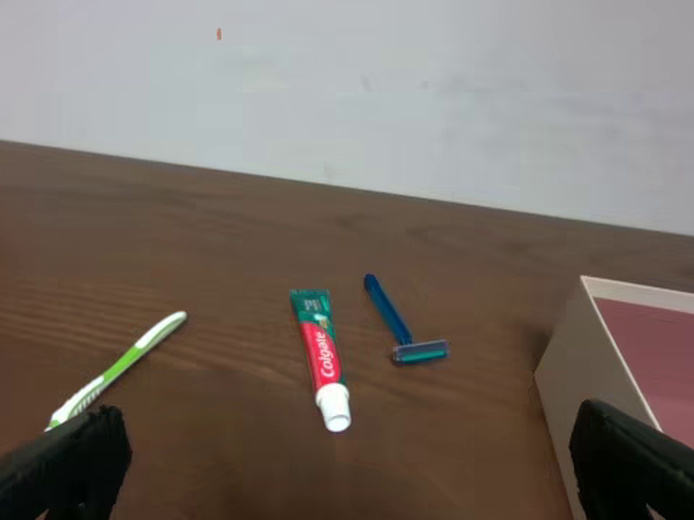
Prompt: camera to the toothpaste tube @ x=323, y=360 distance pls
No need to be exact.
Response: 0.32 metres

Prompt: camera to the green toothbrush @ x=120, y=371 distance pls
No need to be exact.
Response: 0.31 metres

Prompt: camera to point x=651, y=475 distance pls
No need to be exact.
Response: 0.07 metres

